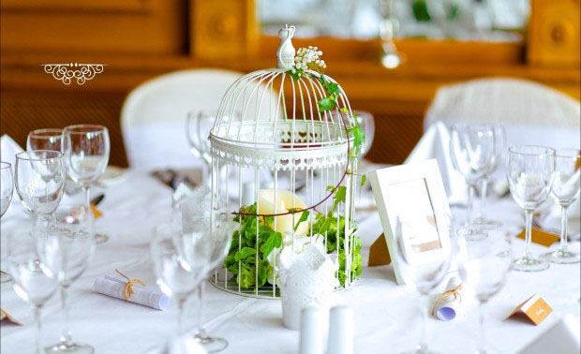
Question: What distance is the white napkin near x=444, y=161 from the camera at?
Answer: 2.3 meters

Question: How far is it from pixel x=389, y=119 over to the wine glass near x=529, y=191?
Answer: 1.5 meters

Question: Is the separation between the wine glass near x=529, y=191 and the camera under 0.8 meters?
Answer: No

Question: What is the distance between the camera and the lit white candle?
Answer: 1.8 meters

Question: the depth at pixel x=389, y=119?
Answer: 3.3 meters

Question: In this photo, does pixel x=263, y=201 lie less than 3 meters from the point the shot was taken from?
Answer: Yes

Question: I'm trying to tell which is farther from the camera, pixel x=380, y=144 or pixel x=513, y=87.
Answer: Pixel x=380, y=144

